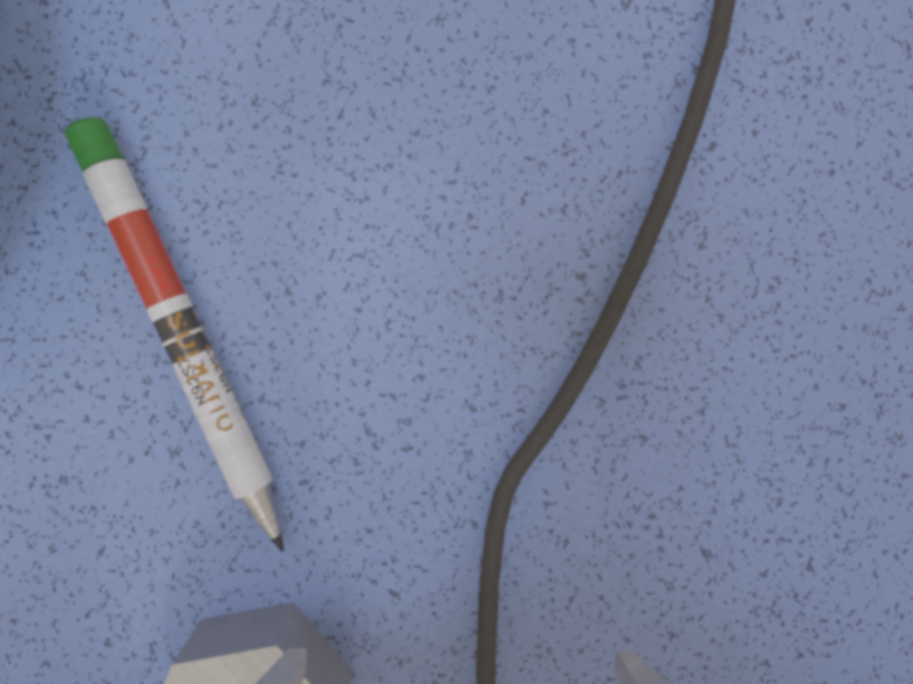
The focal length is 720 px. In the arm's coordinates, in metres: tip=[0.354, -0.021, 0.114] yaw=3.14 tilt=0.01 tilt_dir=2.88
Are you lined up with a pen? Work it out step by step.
Pen: pixel (174, 319)
Where the gripper would land: (456, 611)
Error right in the image: about -0.065 m
Error up in the image: about 0.070 m
Image right, in the arm's axes = (cos(yaw), sin(yaw)) = (cos(3.14), sin(3.14)) = (-1.000, 0.002)
Image up, in the arm's axes = (-sin(yaw), cos(yaw)) = (-0.002, -1.000)
Move = error right * image right + error up * image up = -0.065 * (-1.000, 0.002) + 0.070 * (-0.002, -1.000) = (0.065, -0.070) m
New position = tip + move = (0.354, -0.021) + (0.065, -0.070) = (0.419, -0.091) m
Length of the move = sqrt(0.065^2 + (-0.070)^2) = 0.096 m
Lined up (within 0.02 m)? 0.096 >= 0.02, so no
